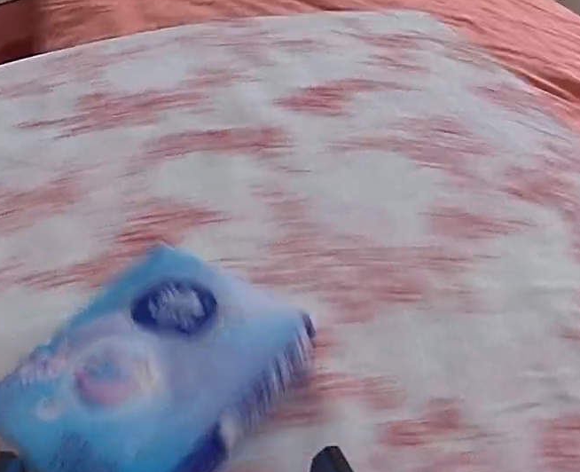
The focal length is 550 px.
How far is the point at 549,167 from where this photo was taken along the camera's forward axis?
0.756ft

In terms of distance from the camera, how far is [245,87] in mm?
269

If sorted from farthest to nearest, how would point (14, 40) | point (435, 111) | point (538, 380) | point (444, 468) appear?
1. point (14, 40)
2. point (435, 111)
3. point (538, 380)
4. point (444, 468)

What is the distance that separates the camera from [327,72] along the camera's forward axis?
0.933 feet

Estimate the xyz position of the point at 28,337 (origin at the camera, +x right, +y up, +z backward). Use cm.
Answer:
(-7.9, -3.0, -15.0)

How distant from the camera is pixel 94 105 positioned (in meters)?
0.258

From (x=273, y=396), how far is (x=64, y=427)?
5.0 centimetres

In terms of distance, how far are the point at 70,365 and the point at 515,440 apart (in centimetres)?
11.8

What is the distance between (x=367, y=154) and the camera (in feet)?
0.741

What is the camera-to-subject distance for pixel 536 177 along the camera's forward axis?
224mm

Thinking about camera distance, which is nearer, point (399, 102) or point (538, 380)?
point (538, 380)

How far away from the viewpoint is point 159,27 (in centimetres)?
106.6

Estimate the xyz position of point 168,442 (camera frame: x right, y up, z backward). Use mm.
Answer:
(-25, -43, -106)

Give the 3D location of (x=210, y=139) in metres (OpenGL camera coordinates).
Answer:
(-0.033, 0.042, -0.231)

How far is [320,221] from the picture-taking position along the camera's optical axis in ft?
0.632

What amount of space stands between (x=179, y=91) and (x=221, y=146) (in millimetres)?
57

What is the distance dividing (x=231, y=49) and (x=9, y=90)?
0.428ft

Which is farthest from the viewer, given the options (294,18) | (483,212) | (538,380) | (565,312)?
(294,18)

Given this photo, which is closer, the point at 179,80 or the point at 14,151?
the point at 14,151

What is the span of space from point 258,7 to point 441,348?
3.765 feet

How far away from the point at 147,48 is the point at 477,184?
0.208 metres

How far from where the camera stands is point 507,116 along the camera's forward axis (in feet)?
0.861

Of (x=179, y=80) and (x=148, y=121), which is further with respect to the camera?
(x=179, y=80)
